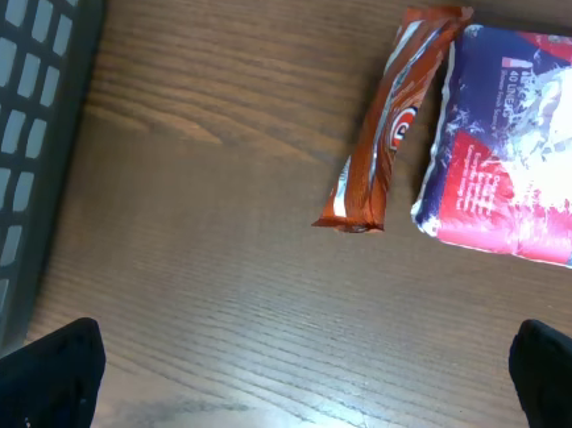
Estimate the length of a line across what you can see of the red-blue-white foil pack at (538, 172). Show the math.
Real size ≈ 13.3 cm
Opposite edges: (523, 256), (565, 36)
Size in the image = √((565 − 523)² + (256 − 36)²) = 224 px
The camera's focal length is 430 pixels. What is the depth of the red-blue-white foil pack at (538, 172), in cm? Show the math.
Depth = focal length × real size / size in the image = 430 × 13.3 / 224 = 25.5 cm
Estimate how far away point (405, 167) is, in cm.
31.0
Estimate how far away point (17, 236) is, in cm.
29.0
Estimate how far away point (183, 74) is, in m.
0.337
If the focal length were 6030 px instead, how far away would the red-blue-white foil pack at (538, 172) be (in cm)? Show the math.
Depth = focal length × real size / size in the image = 6030 × 13.3 / 224 = 358.0 cm
